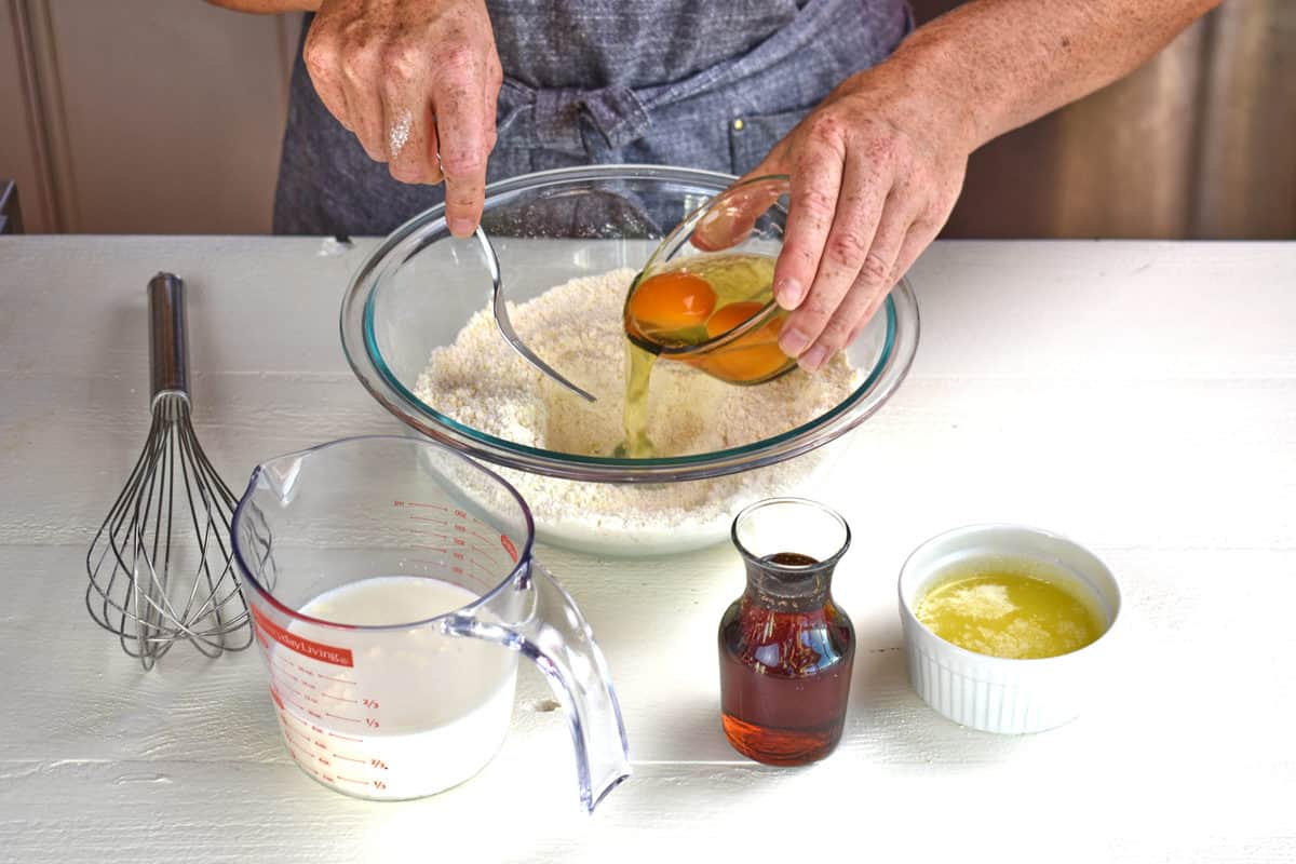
- Where along the depth axis is the glass measuring cup at column 410, row 619, counting from the camera?
- 838 mm.
- Where along the depth axis is the metal whisk, counting from the camera?
- 975 mm.
- Where along the depth axis is the large glass mixing bowl, counting from the camera?
- 1128 mm.
